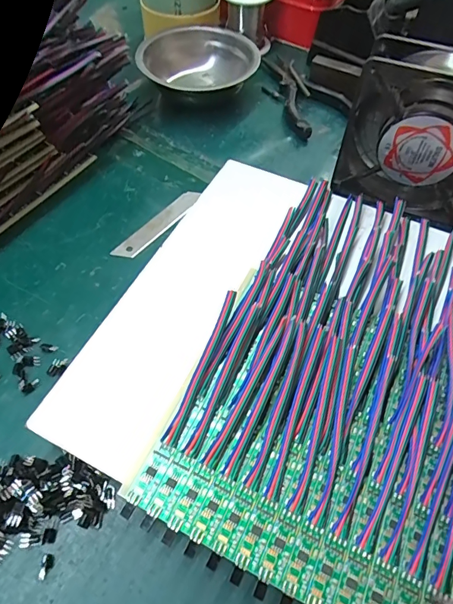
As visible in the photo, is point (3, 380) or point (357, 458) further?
point (3, 380)

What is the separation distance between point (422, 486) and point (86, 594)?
18.5 cm

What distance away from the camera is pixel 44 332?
299 mm

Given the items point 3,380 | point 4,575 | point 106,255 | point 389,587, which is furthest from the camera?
point 106,255

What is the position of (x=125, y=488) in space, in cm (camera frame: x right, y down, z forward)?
(-5.2, 9.6, 21.4)

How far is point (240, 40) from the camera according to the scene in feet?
1.502

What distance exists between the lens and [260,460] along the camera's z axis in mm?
223

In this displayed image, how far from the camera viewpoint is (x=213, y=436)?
23.0cm

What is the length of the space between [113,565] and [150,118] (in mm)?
397

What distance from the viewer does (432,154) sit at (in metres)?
0.323

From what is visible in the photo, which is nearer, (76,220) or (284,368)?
(284,368)

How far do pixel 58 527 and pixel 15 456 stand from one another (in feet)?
0.164

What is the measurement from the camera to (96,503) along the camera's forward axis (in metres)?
0.237

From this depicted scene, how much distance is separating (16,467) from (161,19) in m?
0.481

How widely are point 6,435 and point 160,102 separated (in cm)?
36.2

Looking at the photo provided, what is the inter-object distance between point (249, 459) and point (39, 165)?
1.030 ft

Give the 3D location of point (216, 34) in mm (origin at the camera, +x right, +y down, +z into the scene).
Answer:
(-12, -301, 468)

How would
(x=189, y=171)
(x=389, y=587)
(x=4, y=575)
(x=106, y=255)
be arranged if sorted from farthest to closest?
(x=189, y=171), (x=106, y=255), (x=4, y=575), (x=389, y=587)

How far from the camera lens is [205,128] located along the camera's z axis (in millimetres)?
430

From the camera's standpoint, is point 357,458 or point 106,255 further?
point 106,255

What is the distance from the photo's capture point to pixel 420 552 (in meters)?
0.201

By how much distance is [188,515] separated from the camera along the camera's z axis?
0.208 metres

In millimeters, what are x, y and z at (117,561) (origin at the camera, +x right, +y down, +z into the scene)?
(-59, 141, 226)
